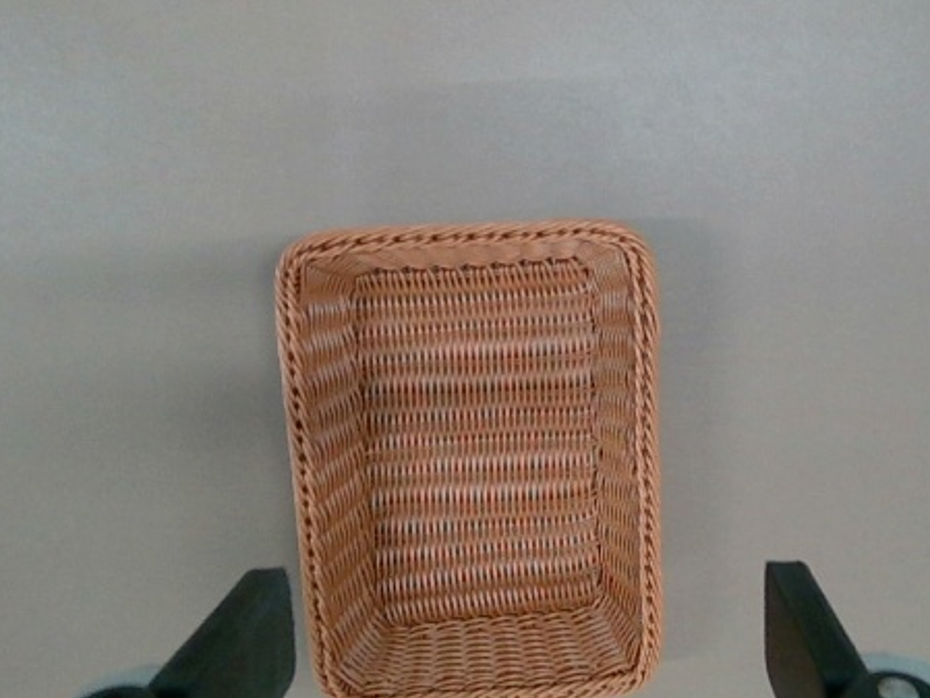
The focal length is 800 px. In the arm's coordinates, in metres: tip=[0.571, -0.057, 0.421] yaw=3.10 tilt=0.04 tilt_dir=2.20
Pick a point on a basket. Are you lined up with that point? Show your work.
Basket: pixel (473, 462)
Where the gripper would land: (548, 287)
Gap right in the image ≈ -0.058 m
Gap up in the image ≈ -0.130 m
Image right, in the arm's axes = (cos(yaw), sin(yaw)) = (cos(3.10), sin(3.10)) = (-0.999, 0.042)
Image up, in the arm's axes = (-sin(yaw), cos(yaw)) = (-0.042, -0.999)
Move = gap right · image right + gap up · image up = -0.058 · (-0.999, 0.042) + (-0.130) · (-0.042, -0.999) = (0.063, 0.127) m
New position = tip + move = (0.571, -0.057) + (0.063, 0.127) = (0.634, 0.070) m
Distance to move = √(0.063² + 0.127²) = 0.142 m
Lined up (within 0.02 m)? 0.142 ≥ 0.02, so no
